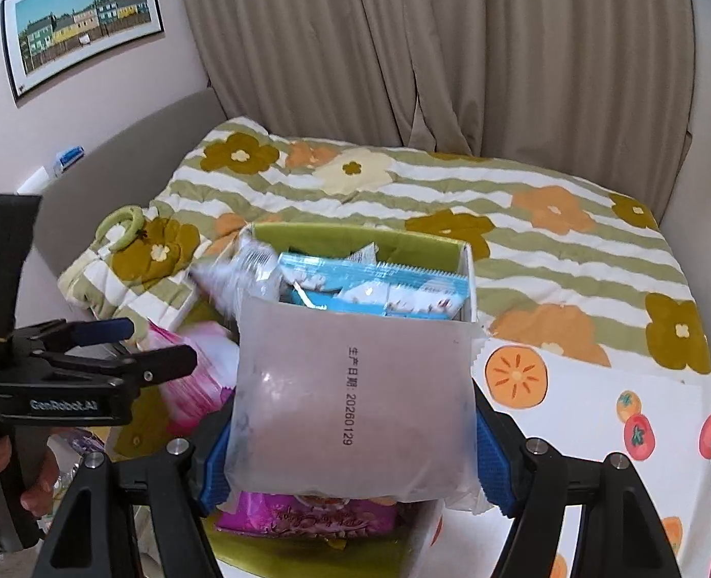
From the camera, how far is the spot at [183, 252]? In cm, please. 80.6 cm
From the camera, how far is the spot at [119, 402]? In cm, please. 9.9 cm
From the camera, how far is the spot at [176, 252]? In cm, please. 80.0 cm
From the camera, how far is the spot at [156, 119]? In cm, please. 95.1 cm
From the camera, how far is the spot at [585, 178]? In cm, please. 101.3 cm
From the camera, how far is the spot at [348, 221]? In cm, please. 86.5 cm
